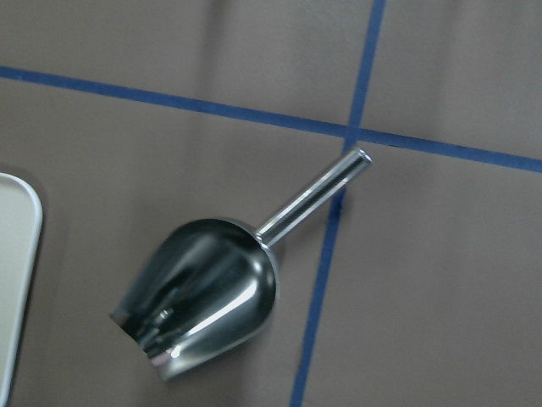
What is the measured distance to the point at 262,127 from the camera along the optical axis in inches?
12.34

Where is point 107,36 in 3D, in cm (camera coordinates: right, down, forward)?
(-13.4, -13.5, 31.8)

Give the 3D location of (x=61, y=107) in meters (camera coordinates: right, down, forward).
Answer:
(-0.174, -0.078, 0.323)

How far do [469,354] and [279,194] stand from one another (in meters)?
0.197

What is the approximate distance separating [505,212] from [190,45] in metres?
0.281

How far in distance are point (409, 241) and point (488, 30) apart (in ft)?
0.566

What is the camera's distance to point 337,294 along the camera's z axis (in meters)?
0.315

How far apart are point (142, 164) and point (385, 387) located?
26.8cm

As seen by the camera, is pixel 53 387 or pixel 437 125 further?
pixel 53 387

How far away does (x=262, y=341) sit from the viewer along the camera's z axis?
32.0 cm

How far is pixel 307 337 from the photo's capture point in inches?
12.54

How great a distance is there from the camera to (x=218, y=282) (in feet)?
0.974

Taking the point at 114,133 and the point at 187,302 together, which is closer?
the point at 187,302

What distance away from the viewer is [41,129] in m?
0.325

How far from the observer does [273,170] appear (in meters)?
0.314

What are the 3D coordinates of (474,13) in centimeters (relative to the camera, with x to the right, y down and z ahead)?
(15.6, -14.5, 30.0)

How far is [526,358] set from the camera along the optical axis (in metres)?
0.308

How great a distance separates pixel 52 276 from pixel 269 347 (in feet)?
0.628

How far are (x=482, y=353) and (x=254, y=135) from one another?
0.251 m

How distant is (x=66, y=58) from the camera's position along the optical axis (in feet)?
1.054

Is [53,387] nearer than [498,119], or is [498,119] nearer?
[498,119]
